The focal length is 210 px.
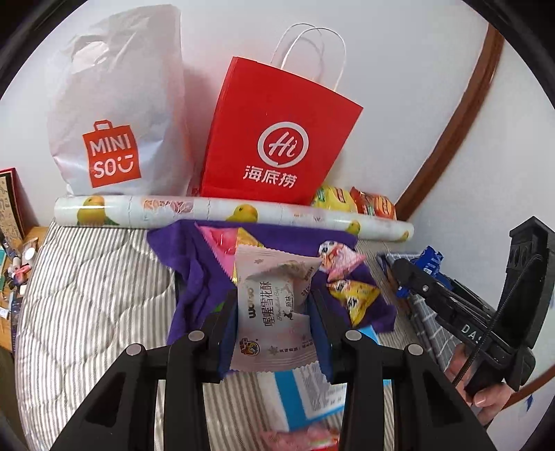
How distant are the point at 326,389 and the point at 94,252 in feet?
1.168

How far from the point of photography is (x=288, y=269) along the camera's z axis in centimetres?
11.7

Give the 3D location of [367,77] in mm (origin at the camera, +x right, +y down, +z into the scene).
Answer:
(217, -377, 347)

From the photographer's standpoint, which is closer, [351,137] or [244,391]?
[244,391]

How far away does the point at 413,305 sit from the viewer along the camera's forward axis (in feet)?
1.208

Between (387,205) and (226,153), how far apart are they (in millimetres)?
527

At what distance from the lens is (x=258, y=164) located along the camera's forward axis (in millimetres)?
345

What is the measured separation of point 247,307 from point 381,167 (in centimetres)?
63.8

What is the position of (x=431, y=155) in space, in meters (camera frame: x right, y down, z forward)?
(0.561, -0.303, 0.559)

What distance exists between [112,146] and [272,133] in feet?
0.797

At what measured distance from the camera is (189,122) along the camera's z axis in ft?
1.150

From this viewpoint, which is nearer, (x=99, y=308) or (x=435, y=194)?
(x=99, y=308)

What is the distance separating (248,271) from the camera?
114mm

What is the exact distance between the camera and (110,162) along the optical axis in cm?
22.6

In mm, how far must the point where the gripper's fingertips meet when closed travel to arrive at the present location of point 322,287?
236

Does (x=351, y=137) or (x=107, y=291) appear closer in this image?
(x=107, y=291)

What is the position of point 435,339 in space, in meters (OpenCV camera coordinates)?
(0.331, 0.201, 0.309)

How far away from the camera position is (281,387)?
0.552 feet

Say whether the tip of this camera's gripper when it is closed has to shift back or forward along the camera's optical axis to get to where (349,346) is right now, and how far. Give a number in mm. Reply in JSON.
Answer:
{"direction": "back", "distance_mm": 61}

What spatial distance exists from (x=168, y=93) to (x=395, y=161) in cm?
64.0

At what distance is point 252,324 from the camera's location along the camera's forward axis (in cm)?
10.4

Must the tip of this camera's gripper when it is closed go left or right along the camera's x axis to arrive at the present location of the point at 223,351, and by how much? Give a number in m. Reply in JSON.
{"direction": "left", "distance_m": 0.019}

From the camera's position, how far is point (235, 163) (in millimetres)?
333

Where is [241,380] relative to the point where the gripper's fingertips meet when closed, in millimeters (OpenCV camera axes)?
(-38, 129, 79)

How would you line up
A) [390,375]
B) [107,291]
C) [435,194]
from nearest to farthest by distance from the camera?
1. [390,375]
2. [107,291]
3. [435,194]

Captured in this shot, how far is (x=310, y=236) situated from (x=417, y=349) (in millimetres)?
344

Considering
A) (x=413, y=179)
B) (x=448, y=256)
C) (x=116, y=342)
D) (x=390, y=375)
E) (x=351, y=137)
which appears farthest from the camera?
(x=413, y=179)
